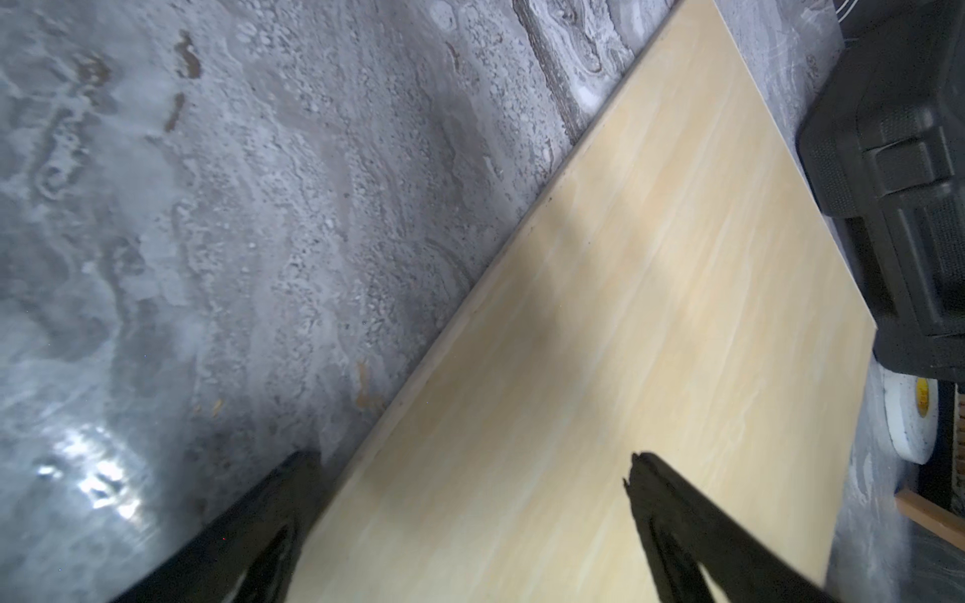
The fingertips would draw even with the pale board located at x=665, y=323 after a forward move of 6.7 cm.
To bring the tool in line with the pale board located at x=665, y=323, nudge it right.
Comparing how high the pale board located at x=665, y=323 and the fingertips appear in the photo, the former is higher.
